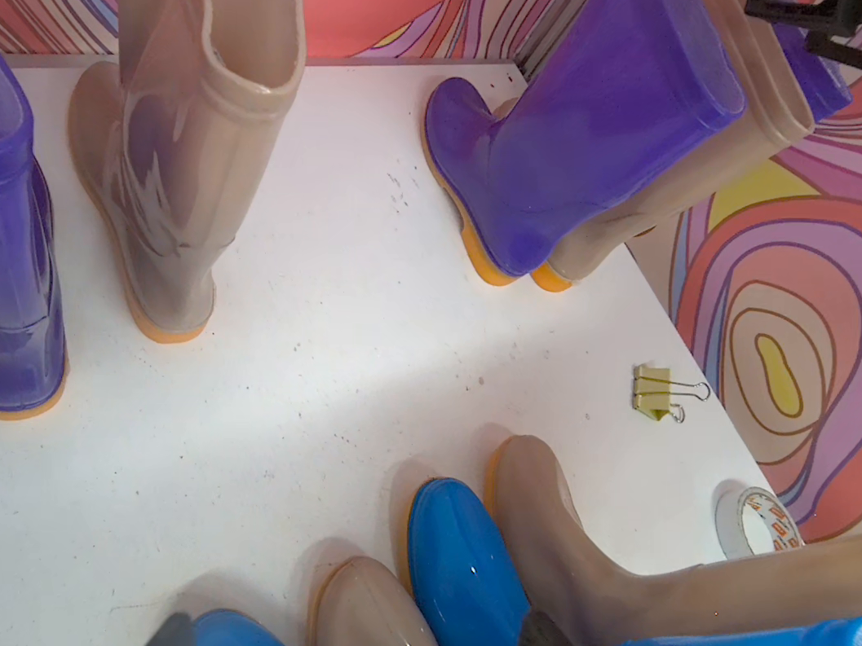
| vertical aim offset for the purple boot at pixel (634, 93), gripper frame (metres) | up: 0.056 |
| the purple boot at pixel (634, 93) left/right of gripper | right |
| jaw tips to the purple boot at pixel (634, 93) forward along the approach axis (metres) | 0.357 |
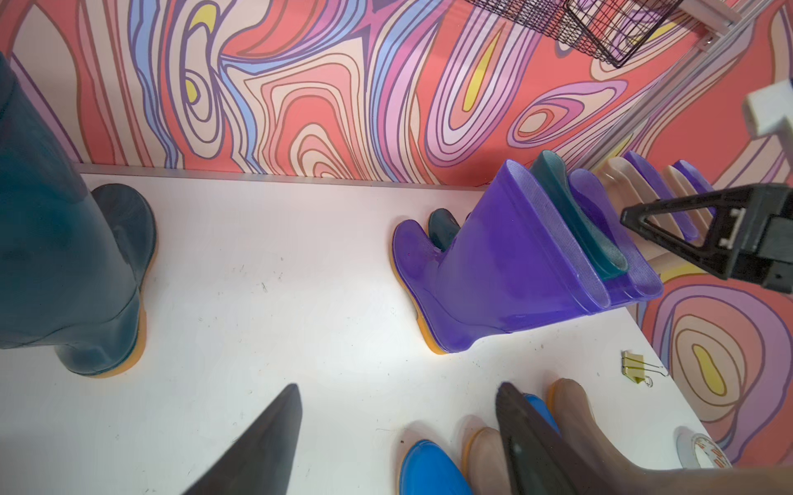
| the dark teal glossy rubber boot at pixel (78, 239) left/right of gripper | left |
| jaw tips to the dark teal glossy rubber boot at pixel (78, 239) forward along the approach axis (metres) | 0.131 |
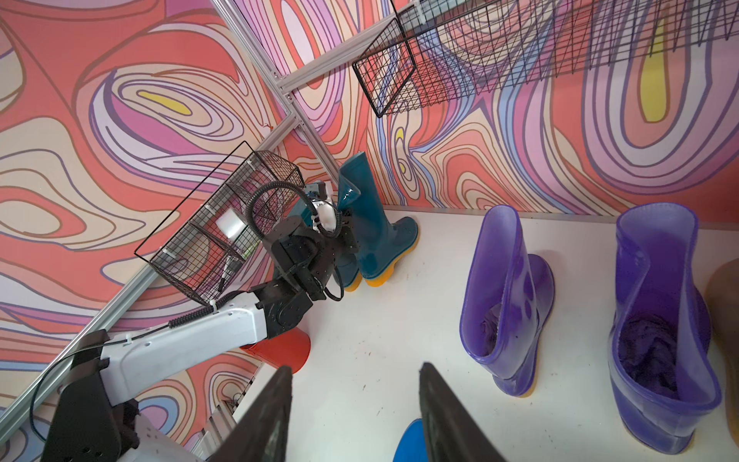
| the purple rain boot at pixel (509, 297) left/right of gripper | right |
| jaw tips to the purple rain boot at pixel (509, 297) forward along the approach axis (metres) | 0.141 |
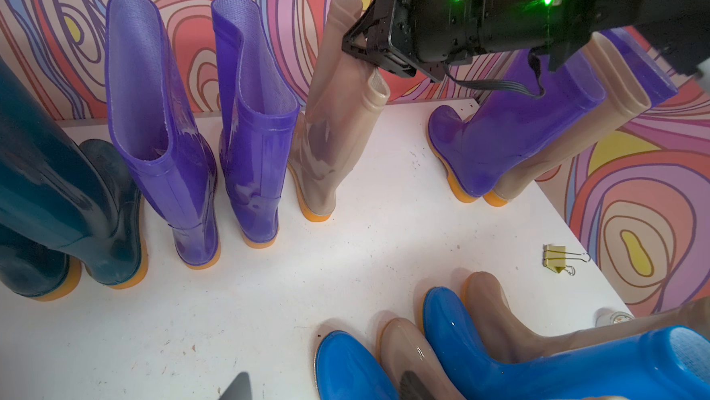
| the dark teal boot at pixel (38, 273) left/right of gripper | left |
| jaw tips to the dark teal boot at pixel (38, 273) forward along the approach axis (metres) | 0.197 |
